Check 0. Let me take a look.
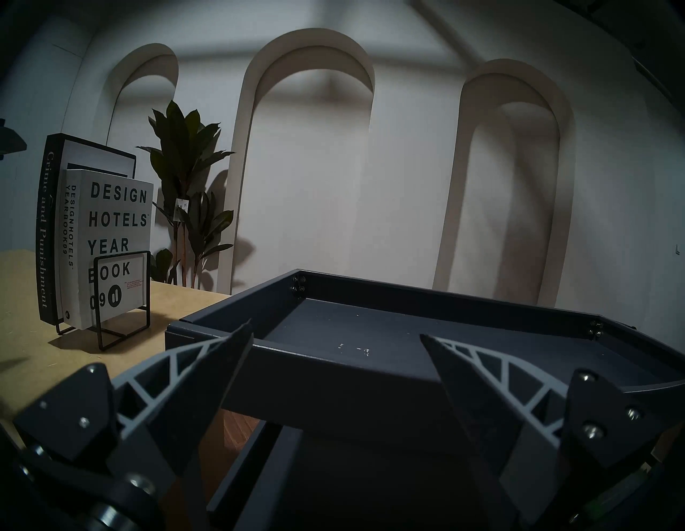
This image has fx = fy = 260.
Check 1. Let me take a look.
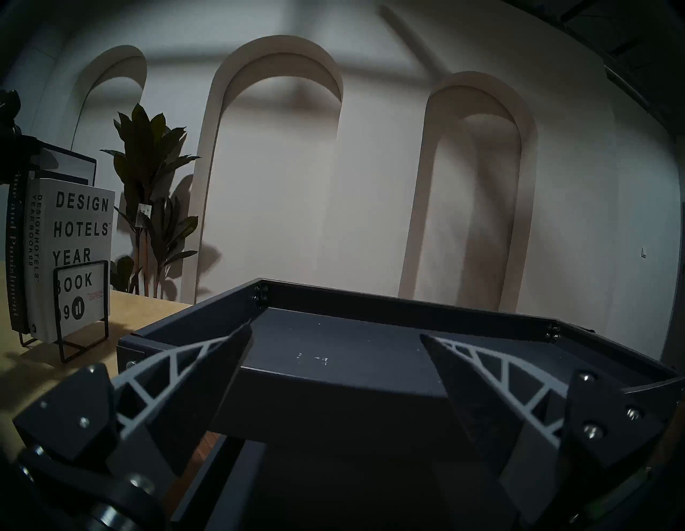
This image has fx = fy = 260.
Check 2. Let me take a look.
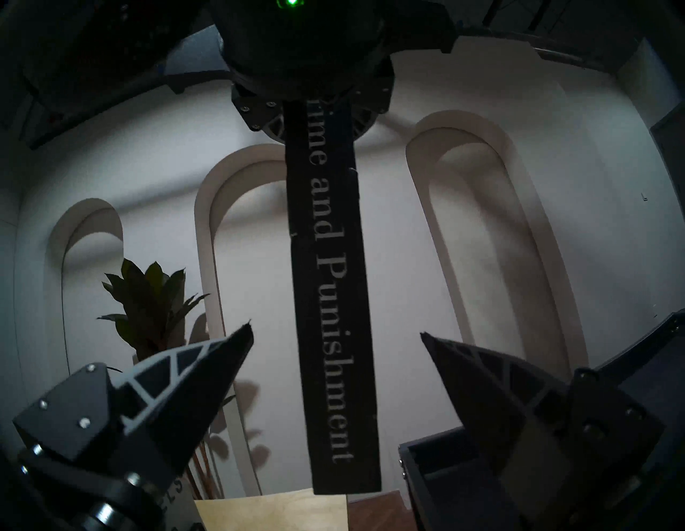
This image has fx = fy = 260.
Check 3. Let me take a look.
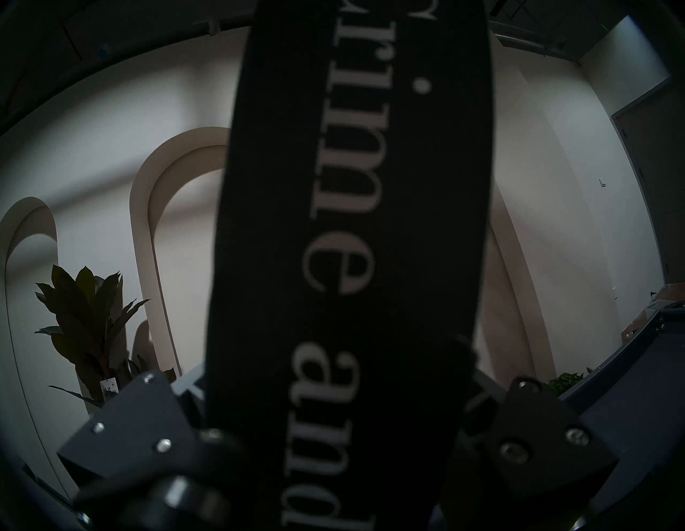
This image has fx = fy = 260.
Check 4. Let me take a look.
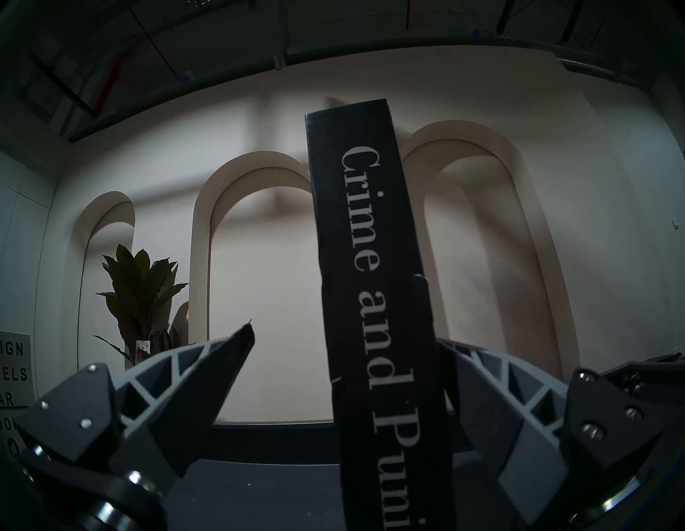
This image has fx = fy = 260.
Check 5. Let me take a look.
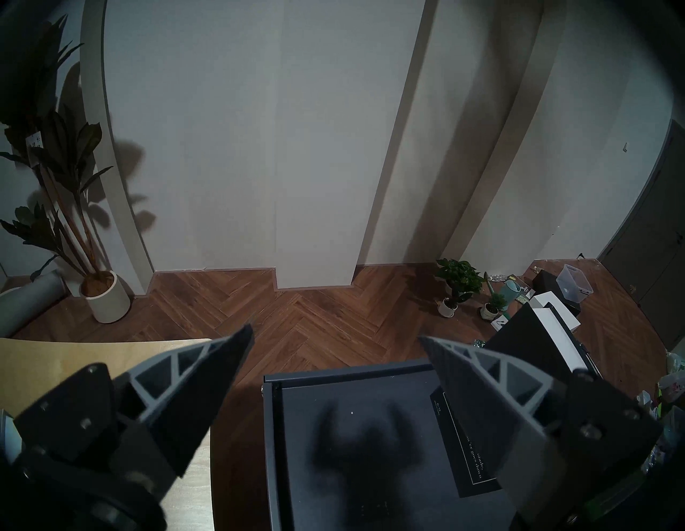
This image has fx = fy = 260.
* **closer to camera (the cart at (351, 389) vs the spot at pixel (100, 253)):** cart at (351, 389)
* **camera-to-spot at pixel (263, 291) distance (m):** 1.6
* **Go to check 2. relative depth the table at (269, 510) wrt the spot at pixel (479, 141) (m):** -1.4
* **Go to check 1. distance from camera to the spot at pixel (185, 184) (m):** 1.4
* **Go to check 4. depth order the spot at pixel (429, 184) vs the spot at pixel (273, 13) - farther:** spot at pixel (273, 13)
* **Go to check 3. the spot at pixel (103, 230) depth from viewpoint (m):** 1.2
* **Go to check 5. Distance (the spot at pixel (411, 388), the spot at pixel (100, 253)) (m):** 1.6
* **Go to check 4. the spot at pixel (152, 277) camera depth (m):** 1.3
